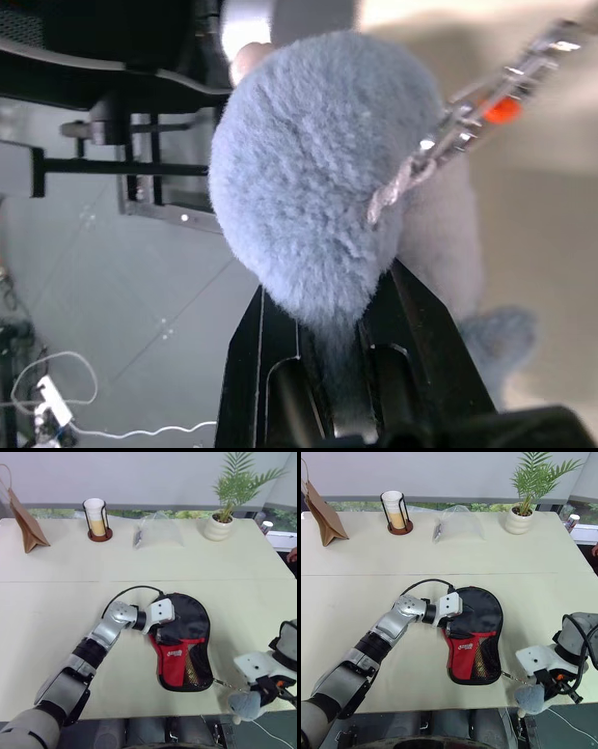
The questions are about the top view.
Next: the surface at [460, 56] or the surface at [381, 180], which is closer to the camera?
surface at [381, 180]

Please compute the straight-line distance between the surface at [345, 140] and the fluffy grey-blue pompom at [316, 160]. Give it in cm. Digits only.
0.6

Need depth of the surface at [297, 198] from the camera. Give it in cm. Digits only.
6.8

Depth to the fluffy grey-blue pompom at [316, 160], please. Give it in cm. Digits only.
6.8

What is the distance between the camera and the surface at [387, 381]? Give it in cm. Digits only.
6.1

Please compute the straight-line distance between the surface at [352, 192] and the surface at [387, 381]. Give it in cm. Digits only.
3.0

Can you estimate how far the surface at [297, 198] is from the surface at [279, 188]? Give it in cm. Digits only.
0.3

